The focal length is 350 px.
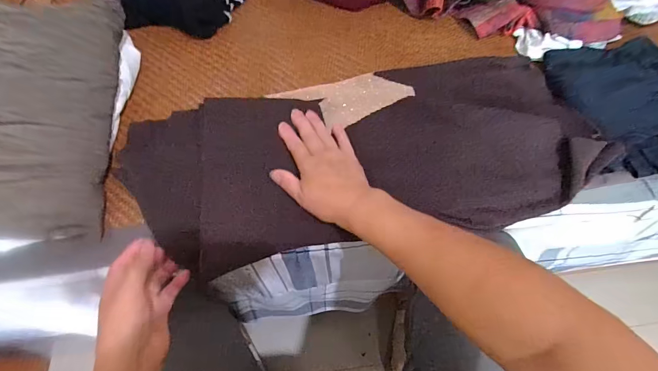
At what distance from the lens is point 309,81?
20.50 inches

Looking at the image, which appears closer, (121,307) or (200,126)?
(121,307)

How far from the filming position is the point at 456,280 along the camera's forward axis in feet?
0.955

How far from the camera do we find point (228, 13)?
58.2 cm

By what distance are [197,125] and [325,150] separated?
173 millimetres

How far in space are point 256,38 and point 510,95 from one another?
400 mm

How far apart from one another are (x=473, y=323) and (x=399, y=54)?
0.421m

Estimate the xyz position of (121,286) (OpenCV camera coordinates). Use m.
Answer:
(-0.198, 0.096, 0.333)

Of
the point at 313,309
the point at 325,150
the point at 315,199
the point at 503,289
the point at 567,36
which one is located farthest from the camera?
the point at 313,309

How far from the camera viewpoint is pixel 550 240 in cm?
56.9

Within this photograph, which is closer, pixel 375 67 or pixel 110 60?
pixel 110 60

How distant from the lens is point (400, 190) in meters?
0.441

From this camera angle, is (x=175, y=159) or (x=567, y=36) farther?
(x=567, y=36)

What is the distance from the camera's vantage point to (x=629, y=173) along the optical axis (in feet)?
1.478

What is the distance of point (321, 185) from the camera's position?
39.4cm

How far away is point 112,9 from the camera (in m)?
0.456

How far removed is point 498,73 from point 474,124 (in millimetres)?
124

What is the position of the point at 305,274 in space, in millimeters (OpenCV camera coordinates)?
(-33, 127, 495)

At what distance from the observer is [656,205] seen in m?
0.467

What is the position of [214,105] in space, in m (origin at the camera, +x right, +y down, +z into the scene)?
(-0.154, -0.107, 0.468)

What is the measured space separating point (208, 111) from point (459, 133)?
0.336 m

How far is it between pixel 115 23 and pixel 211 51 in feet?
0.435

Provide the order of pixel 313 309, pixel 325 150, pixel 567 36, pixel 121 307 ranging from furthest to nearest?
pixel 313 309, pixel 567 36, pixel 325 150, pixel 121 307
